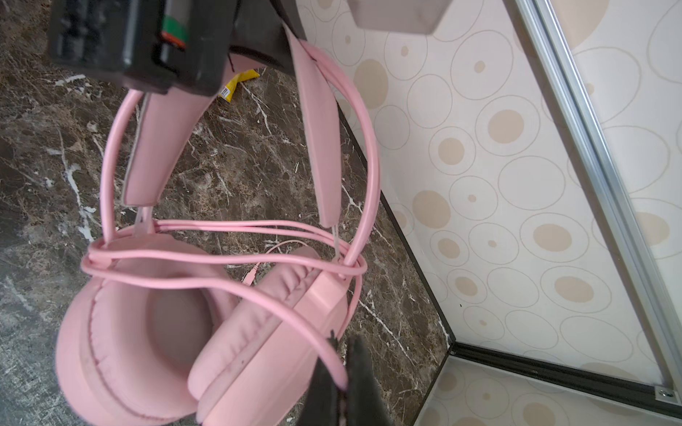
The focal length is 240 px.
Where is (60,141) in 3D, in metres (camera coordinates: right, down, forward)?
(-0.396, -0.095, 0.347)

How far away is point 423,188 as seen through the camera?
2.067 ft

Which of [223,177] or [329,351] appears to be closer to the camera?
[329,351]

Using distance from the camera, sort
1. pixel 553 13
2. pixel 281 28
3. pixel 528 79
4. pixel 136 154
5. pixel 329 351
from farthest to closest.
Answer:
pixel 528 79 → pixel 553 13 → pixel 136 154 → pixel 281 28 → pixel 329 351

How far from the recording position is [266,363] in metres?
0.12

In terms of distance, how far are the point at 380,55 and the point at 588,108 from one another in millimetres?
392

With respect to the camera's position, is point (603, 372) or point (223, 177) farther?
point (603, 372)

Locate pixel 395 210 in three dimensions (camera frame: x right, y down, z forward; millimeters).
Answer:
(164, -7, 726)

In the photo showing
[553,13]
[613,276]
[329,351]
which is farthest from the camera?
[613,276]

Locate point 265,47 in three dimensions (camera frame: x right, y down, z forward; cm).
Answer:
(-3.5, -7.1, 11.1)

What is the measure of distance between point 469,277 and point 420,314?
0.530ft

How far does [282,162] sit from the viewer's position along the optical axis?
53.4 cm

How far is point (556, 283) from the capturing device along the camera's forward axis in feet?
1.65

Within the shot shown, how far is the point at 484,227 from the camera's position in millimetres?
562

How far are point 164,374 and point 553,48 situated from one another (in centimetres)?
54.3

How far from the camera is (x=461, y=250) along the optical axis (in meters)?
0.63

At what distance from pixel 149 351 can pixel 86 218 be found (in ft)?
1.13

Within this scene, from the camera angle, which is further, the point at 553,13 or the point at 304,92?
the point at 553,13

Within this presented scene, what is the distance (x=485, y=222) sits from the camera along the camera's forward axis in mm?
556

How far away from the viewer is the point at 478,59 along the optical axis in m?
0.43

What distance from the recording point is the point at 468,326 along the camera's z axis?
0.72 m

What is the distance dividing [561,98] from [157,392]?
53.8 cm

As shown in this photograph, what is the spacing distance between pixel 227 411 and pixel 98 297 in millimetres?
87
